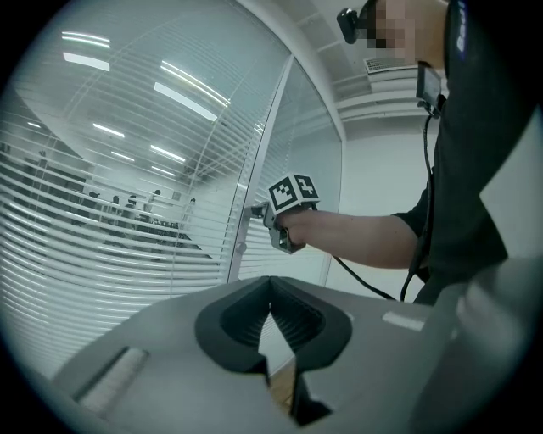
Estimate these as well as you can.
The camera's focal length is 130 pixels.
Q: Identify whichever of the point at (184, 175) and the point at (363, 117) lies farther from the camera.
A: The point at (363, 117).
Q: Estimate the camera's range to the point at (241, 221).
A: About 36.9 cm.
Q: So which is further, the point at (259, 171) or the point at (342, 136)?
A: The point at (342, 136).
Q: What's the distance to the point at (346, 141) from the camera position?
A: About 115.0 cm.
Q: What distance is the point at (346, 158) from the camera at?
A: About 111.6 cm.
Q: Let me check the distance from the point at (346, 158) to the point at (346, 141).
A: About 22.4 cm.
